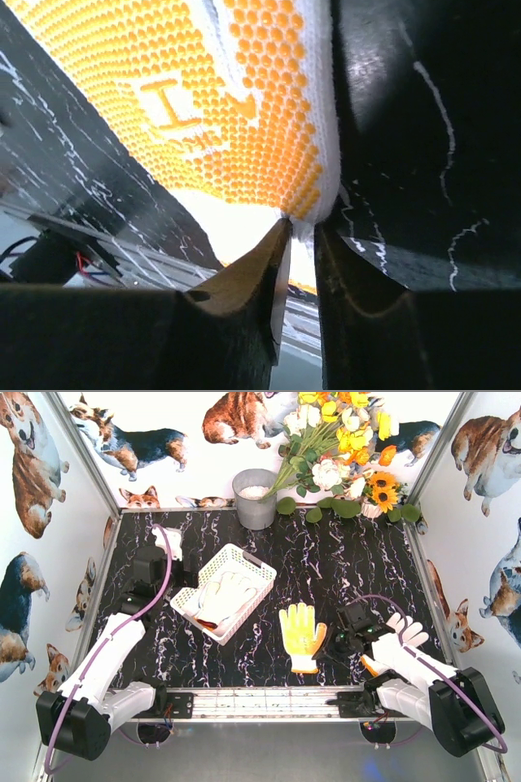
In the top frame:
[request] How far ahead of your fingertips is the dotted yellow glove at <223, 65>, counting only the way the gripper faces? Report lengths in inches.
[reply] ~0.5 in.
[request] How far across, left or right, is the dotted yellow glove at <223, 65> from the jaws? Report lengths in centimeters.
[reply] Left: 2.2 cm.
